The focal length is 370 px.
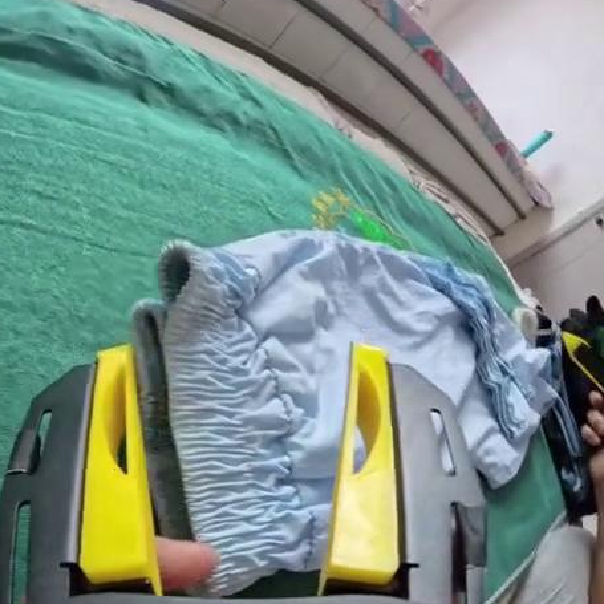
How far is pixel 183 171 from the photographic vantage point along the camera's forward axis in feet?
1.655

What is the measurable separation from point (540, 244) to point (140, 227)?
4098mm

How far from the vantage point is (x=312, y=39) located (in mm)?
1774

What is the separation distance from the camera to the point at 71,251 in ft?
1.012

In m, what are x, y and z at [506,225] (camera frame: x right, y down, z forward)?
(2.259, -0.887, 3.847)

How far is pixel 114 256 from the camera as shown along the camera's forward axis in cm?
34.2

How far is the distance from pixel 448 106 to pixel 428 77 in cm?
32.1

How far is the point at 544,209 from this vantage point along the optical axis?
347.5 centimetres

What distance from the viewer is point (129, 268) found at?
1.140 ft

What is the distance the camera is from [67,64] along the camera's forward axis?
18.44 inches

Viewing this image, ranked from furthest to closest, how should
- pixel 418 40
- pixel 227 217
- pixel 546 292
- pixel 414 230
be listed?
pixel 546 292
pixel 418 40
pixel 414 230
pixel 227 217

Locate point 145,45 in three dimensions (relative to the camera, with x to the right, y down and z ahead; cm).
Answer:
(-28.2, -51.3, 60.5)

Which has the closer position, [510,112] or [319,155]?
[319,155]

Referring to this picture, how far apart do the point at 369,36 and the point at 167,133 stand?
1.868m

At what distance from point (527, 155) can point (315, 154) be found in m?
3.774

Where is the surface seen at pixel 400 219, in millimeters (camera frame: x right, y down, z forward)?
(268, -225, 1006)

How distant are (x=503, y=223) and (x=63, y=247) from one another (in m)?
4.328

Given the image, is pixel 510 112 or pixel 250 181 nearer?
pixel 250 181

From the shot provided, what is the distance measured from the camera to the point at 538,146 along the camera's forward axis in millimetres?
3383

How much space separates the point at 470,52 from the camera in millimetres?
4092

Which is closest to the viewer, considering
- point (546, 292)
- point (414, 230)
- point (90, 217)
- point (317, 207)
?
point (90, 217)

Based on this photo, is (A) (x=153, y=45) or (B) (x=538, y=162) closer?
(A) (x=153, y=45)

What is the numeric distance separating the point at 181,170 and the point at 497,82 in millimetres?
4868
